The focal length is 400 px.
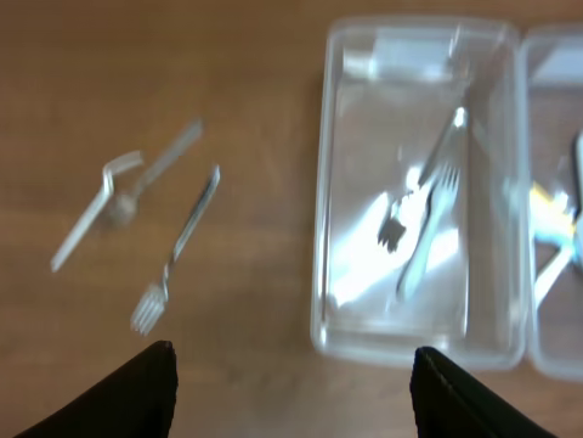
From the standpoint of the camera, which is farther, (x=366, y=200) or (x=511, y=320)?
(x=366, y=200)

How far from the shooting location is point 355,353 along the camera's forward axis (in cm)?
34.6

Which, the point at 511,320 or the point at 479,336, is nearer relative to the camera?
the point at 511,320

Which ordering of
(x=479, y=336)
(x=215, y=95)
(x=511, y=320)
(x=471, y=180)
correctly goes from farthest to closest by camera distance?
(x=215, y=95), (x=471, y=180), (x=479, y=336), (x=511, y=320)

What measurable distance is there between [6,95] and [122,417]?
23.22 inches

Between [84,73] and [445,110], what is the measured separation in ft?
1.495

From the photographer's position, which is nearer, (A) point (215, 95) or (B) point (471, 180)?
(B) point (471, 180)

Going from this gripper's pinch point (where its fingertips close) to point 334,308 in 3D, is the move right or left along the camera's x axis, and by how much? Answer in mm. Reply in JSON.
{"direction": "right", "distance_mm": 48}

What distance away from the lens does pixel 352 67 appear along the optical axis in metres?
0.453

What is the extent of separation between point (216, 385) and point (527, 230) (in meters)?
0.352

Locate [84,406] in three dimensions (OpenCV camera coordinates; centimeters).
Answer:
(-3.3, 3.0, 6.3)

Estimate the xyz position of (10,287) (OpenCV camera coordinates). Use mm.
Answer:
(-334, 82, 468)

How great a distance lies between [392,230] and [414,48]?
0.196 m

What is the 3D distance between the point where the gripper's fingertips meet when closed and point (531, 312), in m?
0.322

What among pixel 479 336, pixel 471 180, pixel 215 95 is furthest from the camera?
pixel 215 95

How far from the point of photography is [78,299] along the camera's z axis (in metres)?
0.461

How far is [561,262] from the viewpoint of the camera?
42.5 cm

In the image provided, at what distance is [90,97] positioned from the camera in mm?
502

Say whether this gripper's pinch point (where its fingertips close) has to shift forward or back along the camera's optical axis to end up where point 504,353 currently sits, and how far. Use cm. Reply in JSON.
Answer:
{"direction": "forward", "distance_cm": 24.6}

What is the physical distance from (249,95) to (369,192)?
190 millimetres

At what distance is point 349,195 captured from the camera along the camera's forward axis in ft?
1.510

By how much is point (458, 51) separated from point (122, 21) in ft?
1.377

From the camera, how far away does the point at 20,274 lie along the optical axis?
47.0cm

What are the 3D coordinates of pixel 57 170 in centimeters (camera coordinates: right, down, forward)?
(-28.9, -5.9, 48.9)

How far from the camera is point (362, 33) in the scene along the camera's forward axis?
1.279 ft

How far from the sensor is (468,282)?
435 millimetres

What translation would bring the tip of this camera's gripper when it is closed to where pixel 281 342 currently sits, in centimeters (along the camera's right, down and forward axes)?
(-1.2, 10.3, 34.4)
